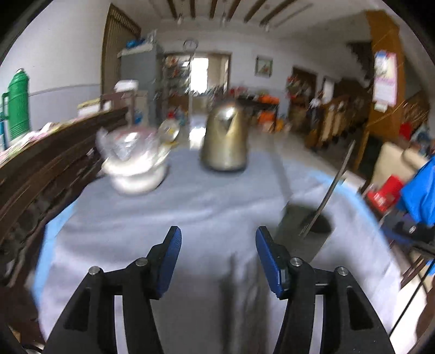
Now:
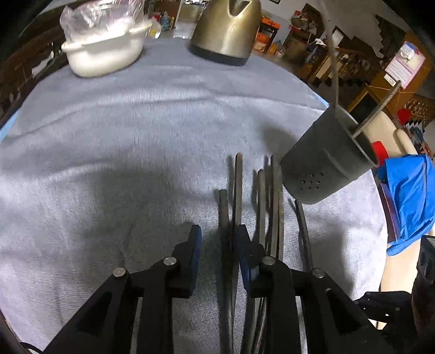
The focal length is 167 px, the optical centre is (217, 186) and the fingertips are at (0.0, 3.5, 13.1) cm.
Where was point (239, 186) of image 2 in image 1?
[234, 273]
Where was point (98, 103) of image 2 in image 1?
[139, 220]
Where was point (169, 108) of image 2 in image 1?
[188, 227]
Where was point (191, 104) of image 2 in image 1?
[203, 222]
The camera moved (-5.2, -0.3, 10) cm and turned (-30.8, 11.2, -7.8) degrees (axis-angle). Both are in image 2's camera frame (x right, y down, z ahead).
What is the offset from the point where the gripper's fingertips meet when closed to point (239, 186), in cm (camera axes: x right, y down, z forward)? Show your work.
In image 1: (234, 273)
Lens distortion: large, but it has little effect on this depth
Without the rotation = (234, 273) rotated by (30.8, -11.2, 7.8) degrees = (196, 176)
Shift in x = 196 - 239 = -43 px
Pixels from centre = 196 - 217 = -21 px
Depth = (focal length × move right - pixels from centre × move ahead) / shift = (167 × (-5.2) - (-21) × 10) / (-43) = (-868.4 - (-210)) / (-43) = -658.4 / (-43) = 15.3 cm
Right of the camera = (x - centre x) × depth / focal length = (239 - 217) × 15.3 / 167 = 2.0 cm
Down from the camera = (y - centre y) × depth / focal length = (186 - 186) × 15.3 / 167 = 0.0 cm
From the fingertips = (right, down, depth) - fingertips = (2.0, 0.0, 15.3) - (0.0, 3.5, 13.1) = (2.0, -3.5, 2.2) cm
Between the fingers? no
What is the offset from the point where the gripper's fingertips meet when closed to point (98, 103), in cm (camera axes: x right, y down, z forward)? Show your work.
In image 1: (139, 220)
Lens distortion: too large to triangulate
Depth by eye ≈ 16.2 cm
Right of the camera ≈ -16.0 cm
Down from the camera ≈ -11.2 cm
From the fingertips = (right, down, depth) - fingertips = (-16.0, -11.2, 16.2) - (0.0, 3.5, 13.1) = (-16.0, -14.7, 3.1) cm
Between the fingers? no
